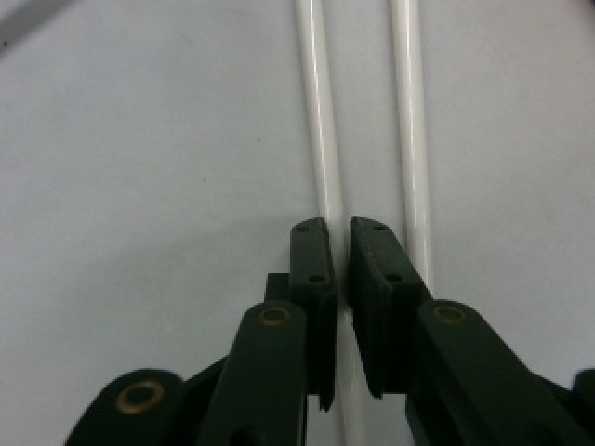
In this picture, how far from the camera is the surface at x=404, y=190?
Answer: 11.1 centimeters
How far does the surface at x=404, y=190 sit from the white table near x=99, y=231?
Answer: 8.4 centimeters
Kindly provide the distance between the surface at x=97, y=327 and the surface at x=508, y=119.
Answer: 12.7 centimeters
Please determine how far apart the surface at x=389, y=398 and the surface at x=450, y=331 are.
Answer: 4.5 centimeters
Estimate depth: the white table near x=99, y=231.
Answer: 10.9 centimeters
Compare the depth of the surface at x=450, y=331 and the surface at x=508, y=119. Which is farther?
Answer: the surface at x=508, y=119
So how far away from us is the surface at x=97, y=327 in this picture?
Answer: 10.9 centimeters
